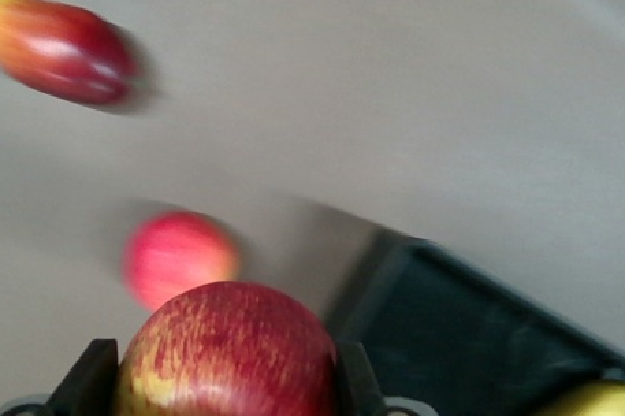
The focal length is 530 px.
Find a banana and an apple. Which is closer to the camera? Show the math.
Banana: at (596, 413), depth ~ 40.4 cm
Apple: at (224, 413), depth ~ 12.7 cm
Compare the depths: 12.7 < 40.4
Closer: apple
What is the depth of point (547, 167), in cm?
41.7
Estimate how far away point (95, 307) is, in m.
0.44
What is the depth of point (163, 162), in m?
0.42
